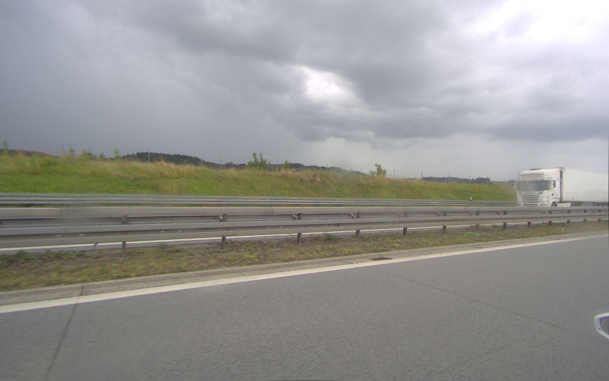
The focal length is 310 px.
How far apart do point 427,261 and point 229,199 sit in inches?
690

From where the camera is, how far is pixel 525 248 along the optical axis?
8.85 meters

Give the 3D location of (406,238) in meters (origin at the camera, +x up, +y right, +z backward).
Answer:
(-1.31, 2.99, -9.38)

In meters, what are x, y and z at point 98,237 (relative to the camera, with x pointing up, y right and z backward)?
(-0.79, -3.83, -5.75)

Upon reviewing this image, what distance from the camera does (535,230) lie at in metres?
12.7

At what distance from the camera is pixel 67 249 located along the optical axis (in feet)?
20.2

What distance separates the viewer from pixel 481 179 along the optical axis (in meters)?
44.7

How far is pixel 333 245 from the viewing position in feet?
26.8

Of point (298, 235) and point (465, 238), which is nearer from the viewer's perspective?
point (298, 235)

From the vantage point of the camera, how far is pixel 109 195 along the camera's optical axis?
61.1 ft

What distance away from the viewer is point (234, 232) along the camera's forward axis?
23.1ft

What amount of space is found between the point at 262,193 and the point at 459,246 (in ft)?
55.0

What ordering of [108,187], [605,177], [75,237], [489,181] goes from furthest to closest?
[489,181], [605,177], [108,187], [75,237]

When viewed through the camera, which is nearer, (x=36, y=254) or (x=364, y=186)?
(x=36, y=254)

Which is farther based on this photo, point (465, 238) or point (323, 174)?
point (323, 174)

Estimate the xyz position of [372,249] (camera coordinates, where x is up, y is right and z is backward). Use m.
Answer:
(-1.41, 1.69, -8.09)

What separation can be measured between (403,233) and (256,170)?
1970 cm

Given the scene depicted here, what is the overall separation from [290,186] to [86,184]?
48.6 ft

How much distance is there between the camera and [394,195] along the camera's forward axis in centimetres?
3236

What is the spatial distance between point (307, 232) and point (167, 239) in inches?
152

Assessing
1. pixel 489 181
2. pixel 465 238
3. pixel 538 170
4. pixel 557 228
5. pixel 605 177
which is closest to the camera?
pixel 465 238

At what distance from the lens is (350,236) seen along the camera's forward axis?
29.6 ft

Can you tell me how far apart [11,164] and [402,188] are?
32.6 meters
